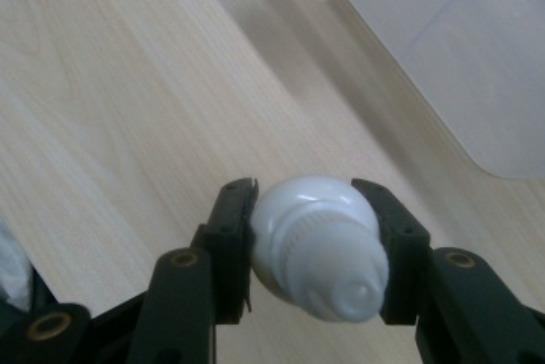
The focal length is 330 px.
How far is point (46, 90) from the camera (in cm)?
17.0
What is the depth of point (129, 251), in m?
0.17
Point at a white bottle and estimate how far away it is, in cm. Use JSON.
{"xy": [318, 261], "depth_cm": 6.4}
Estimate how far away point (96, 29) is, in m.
0.17
